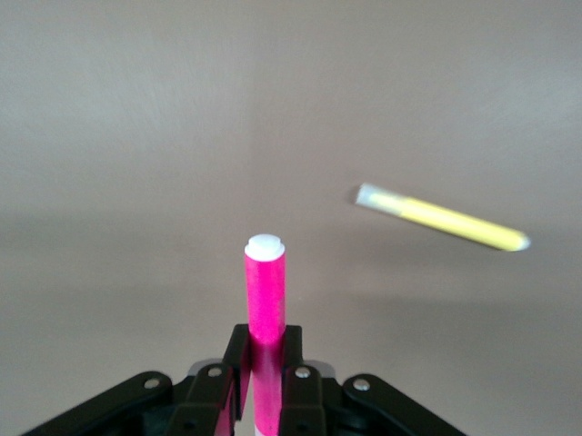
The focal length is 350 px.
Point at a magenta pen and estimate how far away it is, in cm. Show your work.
Location: (264, 295)
Endpoints: (249, 335), (283, 335)
Size in the image = 283 − 249 = 34 px
Actual size ≈ 1.3 cm
Depth = focal length × actual size ÷ size in the image = 350 × 1.3 ÷ 34 = 13.4 cm
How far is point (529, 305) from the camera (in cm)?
27.6
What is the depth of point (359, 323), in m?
0.285
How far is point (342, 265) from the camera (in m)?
0.278
